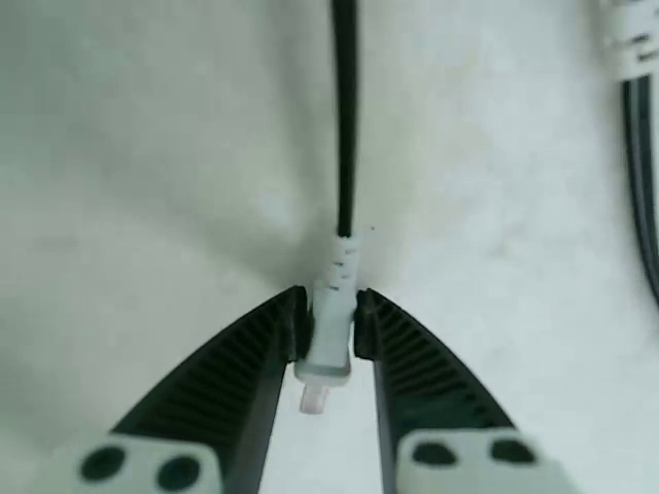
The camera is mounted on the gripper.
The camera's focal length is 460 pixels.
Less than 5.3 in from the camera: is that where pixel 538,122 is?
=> yes
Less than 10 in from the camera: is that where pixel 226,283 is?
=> yes
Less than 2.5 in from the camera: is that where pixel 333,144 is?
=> no
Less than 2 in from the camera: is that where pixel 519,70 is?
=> no
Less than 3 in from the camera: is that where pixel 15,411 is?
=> no
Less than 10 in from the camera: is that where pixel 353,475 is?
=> yes
